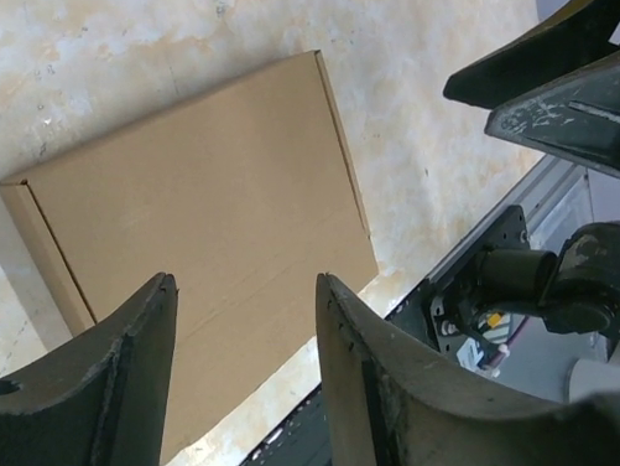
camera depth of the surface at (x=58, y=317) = 253 mm
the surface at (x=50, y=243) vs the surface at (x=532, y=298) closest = The surface at (x=50, y=243)
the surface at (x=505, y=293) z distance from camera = 513 mm
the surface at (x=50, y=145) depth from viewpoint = 244 mm
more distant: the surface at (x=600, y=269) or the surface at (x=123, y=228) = The surface at (x=600, y=269)
